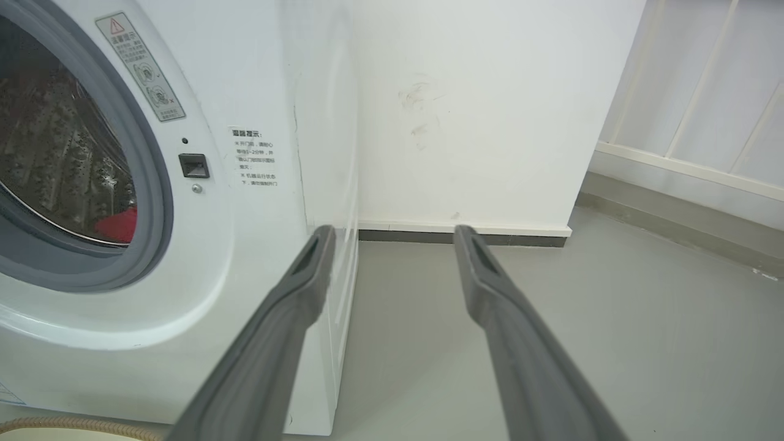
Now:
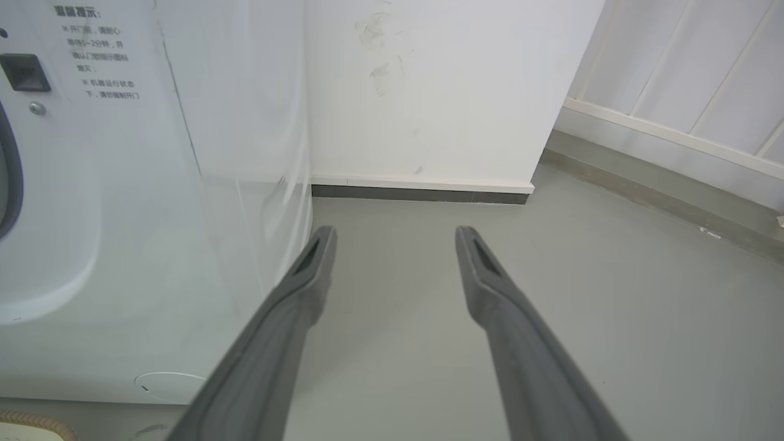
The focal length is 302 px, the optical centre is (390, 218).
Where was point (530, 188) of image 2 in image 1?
[568, 232]
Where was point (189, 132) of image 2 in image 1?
[304, 205]
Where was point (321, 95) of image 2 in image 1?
[369, 152]
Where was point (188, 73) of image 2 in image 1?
[306, 166]
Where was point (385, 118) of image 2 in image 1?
[425, 170]
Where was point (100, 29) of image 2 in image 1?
[260, 144]
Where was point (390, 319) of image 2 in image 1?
[434, 358]
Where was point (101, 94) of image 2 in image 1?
[252, 183]
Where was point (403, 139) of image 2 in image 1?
[441, 188]
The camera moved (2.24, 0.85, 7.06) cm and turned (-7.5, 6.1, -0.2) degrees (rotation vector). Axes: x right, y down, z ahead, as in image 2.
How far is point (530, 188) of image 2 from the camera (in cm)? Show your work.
In image 1: (568, 232)
Lens distortion: small
With the camera's turn undone = (568, 232) rotated by (7.5, -6.1, 0.2) degrees = (527, 193)
Disparity in y = 193 − 188 = 5 px, too small to triangulate
Depth by eye ≈ 95.4 cm
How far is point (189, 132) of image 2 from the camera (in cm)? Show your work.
In image 1: (304, 205)
Lens distortion: small
With the camera's turn undone = (304, 205) rotated by (7.5, -6.1, 0.2) degrees = (267, 163)
Disparity in x = 267 − 189 = 78 px
Pixels from centre = 267 − 390 = -123 px
Depth = (focal length × move right − pixels from centre × move ahead) / disparity = (302 × 2.24 − (-123) × 7.06) / 78 = (676.48 − (-868.38)) / 78 = 1544.86 / 78 = 19.8 cm
